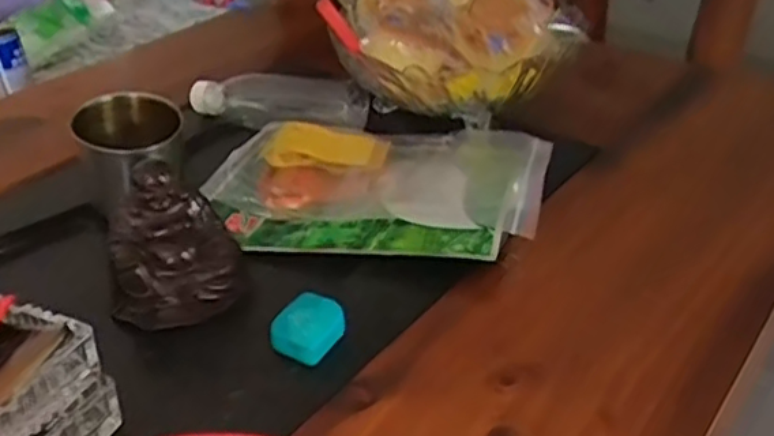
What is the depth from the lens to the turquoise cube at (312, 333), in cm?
50.6
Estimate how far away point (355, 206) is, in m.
0.623
